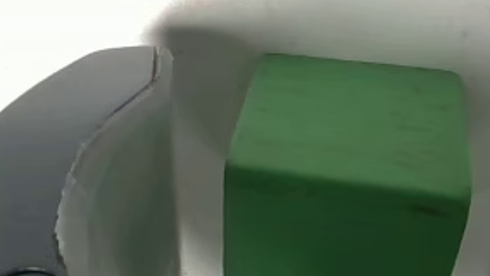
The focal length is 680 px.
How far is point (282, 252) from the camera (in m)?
0.12
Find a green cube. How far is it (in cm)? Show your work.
Location: (347, 183)
Endpoints: (225, 182), (468, 205)
Apparent size = sqrt((468 - 225)**2 + (205 - 182)**2) = 244 px
Real size ~ 3.8 cm
Depth = focal length * real size / apparent size = 680 * 3.8 / 244 = 10.6 cm
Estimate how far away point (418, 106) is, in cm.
12.5
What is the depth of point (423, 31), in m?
0.13
